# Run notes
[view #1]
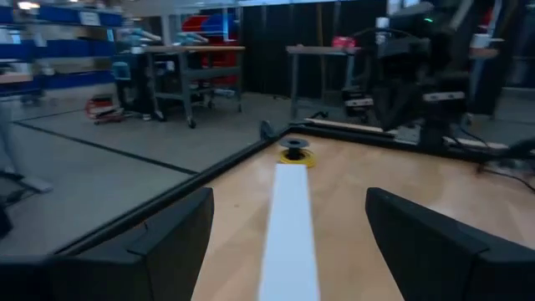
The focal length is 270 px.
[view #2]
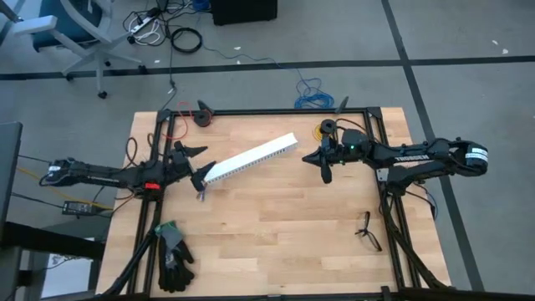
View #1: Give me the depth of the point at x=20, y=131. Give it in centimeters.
279 cm
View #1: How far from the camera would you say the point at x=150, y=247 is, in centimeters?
6 cm
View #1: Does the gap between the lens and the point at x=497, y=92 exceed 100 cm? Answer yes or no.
Yes
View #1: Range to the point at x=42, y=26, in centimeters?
298 cm
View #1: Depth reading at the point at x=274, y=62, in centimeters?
390 cm
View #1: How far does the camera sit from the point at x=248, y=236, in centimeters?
34 cm
